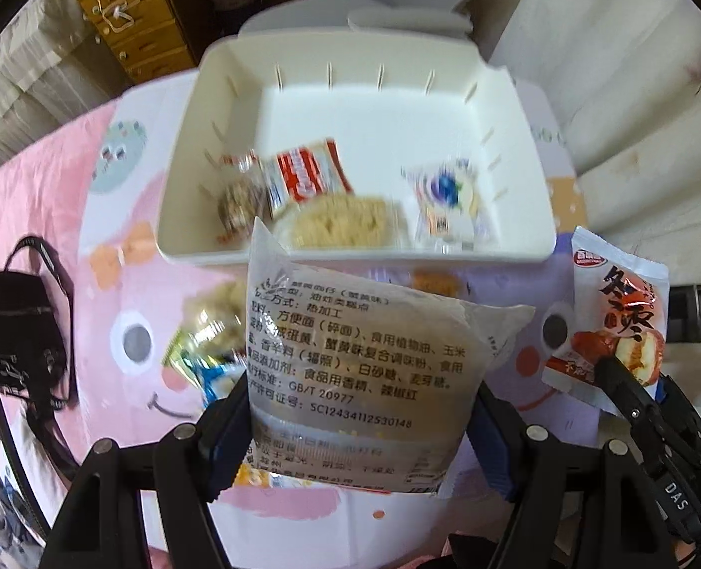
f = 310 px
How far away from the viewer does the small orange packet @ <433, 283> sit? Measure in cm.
27.8 cm
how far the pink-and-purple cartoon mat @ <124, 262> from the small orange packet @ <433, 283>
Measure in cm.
33.4 cm
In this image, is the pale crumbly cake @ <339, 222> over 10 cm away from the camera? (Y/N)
Y
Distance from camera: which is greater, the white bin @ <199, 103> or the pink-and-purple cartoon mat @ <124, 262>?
the pink-and-purple cartoon mat
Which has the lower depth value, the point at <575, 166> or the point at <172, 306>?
the point at <172, 306>
